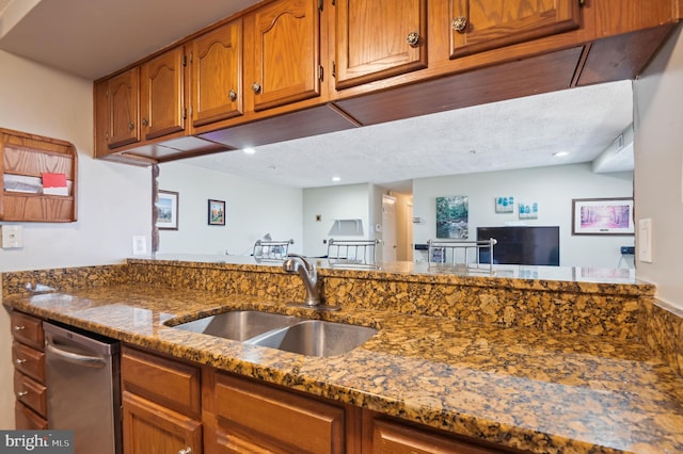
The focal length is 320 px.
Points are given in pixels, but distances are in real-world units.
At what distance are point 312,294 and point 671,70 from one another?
49.5 inches

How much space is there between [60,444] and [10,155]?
4.51 feet

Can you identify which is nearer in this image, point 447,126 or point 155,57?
point 155,57

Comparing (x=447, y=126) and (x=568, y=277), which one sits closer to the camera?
(x=568, y=277)

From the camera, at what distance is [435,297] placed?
1.14 meters

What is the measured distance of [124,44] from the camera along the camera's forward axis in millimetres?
1518

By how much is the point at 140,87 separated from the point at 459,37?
62.7 inches

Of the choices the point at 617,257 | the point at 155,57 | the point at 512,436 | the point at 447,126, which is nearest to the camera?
the point at 512,436

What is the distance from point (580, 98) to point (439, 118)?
1072 mm

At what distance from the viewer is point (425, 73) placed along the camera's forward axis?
95cm

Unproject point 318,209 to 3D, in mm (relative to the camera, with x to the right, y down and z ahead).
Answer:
(-525, -403, 7238)

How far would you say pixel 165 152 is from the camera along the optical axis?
6.17 ft

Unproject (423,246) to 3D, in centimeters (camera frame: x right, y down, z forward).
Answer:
(151, 36, 584)

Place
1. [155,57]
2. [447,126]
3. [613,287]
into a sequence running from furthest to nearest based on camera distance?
1. [447,126]
2. [155,57]
3. [613,287]

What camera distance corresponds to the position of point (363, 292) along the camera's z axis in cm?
129

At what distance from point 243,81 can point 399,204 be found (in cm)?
742

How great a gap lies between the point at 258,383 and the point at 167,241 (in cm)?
437

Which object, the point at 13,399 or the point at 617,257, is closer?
the point at 13,399

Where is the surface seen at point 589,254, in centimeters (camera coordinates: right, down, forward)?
(384, 42, 489)

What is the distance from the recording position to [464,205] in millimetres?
5680

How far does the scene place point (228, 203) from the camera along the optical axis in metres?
5.53

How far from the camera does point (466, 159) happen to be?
450cm

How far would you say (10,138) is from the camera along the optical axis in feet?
5.20
